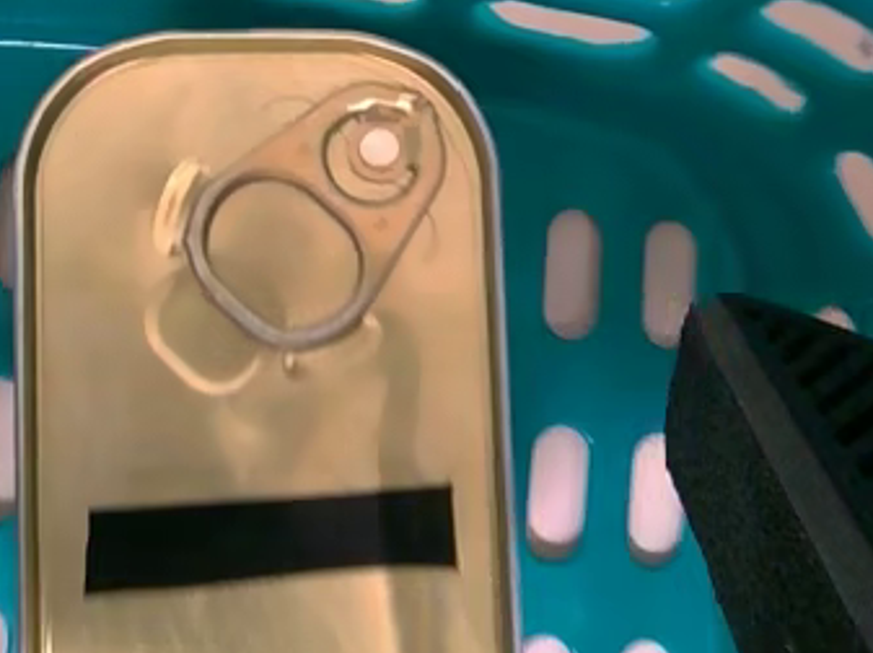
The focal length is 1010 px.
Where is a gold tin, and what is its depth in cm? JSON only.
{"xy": [275, 628], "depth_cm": 11.7}
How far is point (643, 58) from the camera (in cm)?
15.0
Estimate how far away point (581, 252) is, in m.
0.174
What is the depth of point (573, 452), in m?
0.171
